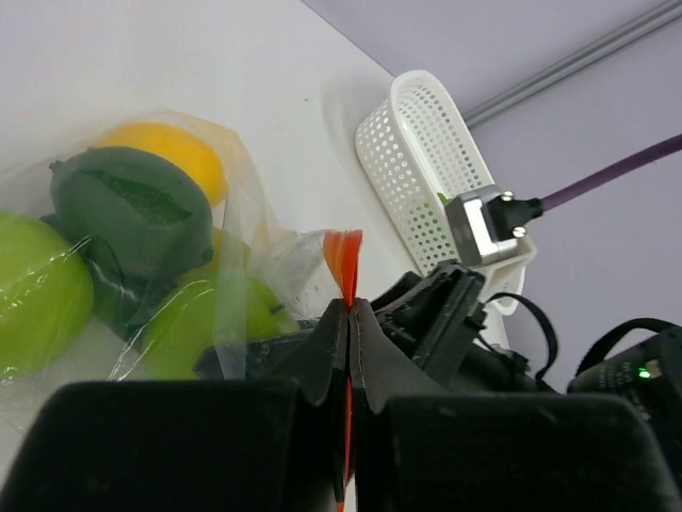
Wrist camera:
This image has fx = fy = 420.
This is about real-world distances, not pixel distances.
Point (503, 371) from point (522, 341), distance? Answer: About 61.7 cm.
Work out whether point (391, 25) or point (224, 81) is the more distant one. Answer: Point (391, 25).
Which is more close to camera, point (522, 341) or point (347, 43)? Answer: Point (347, 43).
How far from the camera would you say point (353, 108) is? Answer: About 59.5 cm.
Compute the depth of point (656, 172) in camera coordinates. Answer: About 68.5 cm.
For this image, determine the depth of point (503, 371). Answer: About 21.5 cm.
